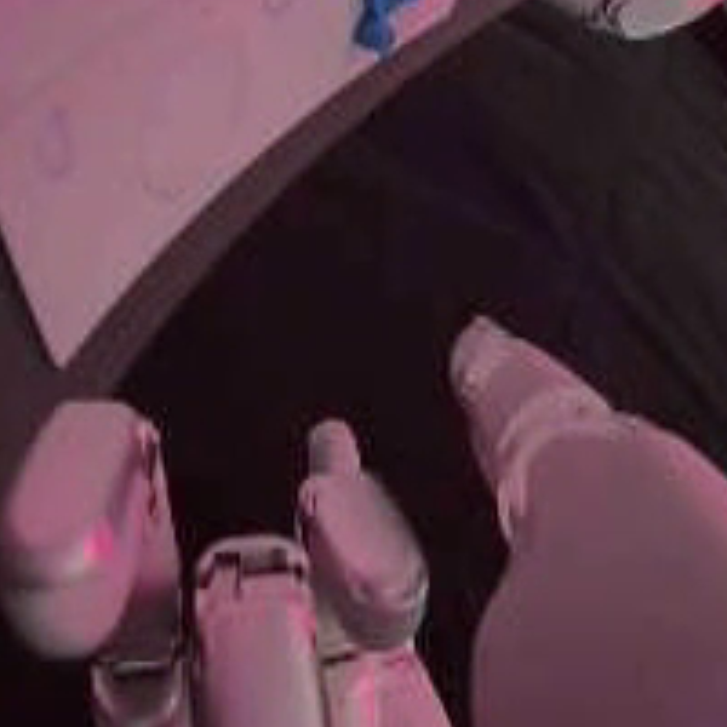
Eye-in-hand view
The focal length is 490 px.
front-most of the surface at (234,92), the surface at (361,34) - The surface at (234,92).
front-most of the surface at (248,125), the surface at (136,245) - The surface at (136,245).
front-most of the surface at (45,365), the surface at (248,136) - The surface at (45,365).
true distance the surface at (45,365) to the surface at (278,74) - 6.5 inches.
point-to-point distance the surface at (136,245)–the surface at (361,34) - 6.8 inches.
